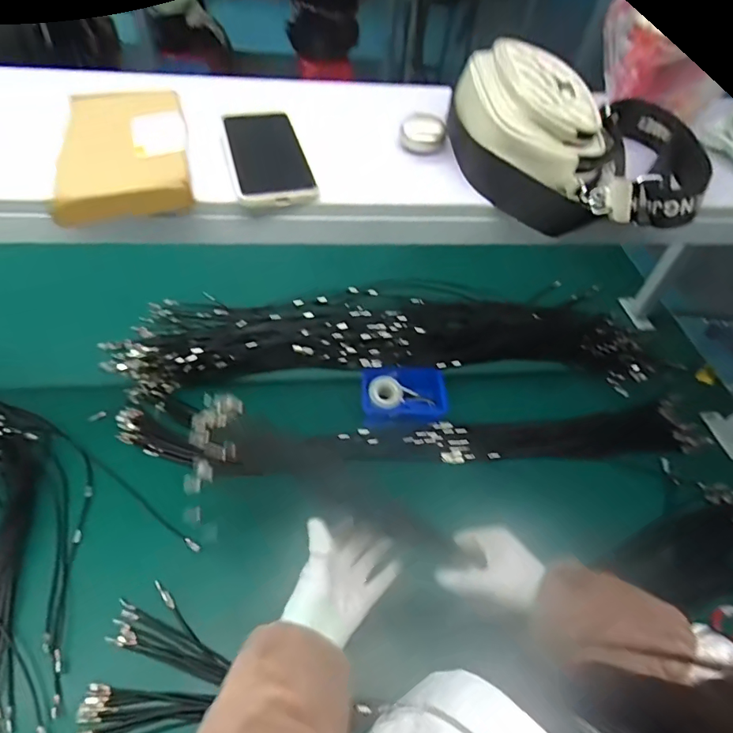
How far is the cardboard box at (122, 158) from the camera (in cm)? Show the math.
Edge pixels: (51, 199), (193, 198)
True span ≈ 13.9 cm
Span in the image = √((193 - 51)² + (199 - 198)²) = 142 px
Focal length ≈ 460 px
Depth = focal length × true span / span in the image = 460 × 13.9 / 142 = 45.0 cm
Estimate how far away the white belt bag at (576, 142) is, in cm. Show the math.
Edge pixels: (451, 95), (696, 214)
True span ≈ 29.3 cm
Span in the image = √((696 - 451)² + (214 - 95)²) = 272 px
Depth = focal length × true span / span in the image = 460 × 29.3 / 272 = 49.6 cm
